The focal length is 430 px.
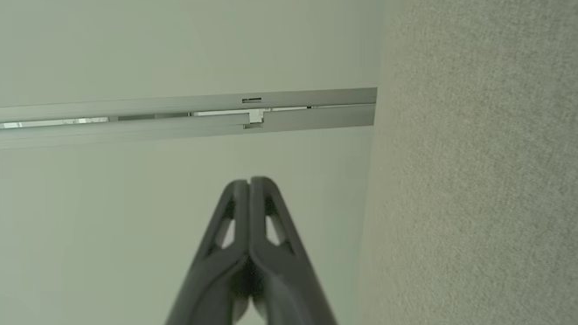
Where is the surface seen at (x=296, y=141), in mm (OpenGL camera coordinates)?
(13, 35, -711)

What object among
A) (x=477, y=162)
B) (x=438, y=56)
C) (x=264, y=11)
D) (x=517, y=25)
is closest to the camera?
(x=517, y=25)

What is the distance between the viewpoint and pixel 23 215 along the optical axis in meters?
0.703

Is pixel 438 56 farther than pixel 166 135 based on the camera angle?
No

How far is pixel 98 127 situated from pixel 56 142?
7.4 cm

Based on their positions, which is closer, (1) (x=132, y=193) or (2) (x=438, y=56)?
(2) (x=438, y=56)

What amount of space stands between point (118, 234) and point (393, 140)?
57.5 cm

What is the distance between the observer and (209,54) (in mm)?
628

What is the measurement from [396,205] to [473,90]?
0.421 ft

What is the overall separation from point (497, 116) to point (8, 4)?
2.072 feet

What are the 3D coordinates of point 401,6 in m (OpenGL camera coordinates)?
(0.077, 0.107, -0.303)

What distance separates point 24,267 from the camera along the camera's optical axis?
2.463 ft

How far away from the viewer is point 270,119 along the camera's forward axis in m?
0.694

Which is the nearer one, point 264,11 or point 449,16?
point 449,16

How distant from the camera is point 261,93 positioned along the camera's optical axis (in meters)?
0.671

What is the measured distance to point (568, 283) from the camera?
173mm

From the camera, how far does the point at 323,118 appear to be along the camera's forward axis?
706mm

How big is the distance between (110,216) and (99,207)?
25 millimetres

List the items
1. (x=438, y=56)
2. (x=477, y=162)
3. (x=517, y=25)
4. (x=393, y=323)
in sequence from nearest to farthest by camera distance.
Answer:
(x=517, y=25), (x=477, y=162), (x=438, y=56), (x=393, y=323)

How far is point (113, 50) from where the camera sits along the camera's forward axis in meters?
0.604

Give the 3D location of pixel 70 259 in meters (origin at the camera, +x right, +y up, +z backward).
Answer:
(-0.402, -0.180, -0.755)

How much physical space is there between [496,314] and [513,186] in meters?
0.065

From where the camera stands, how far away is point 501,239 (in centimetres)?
21.0
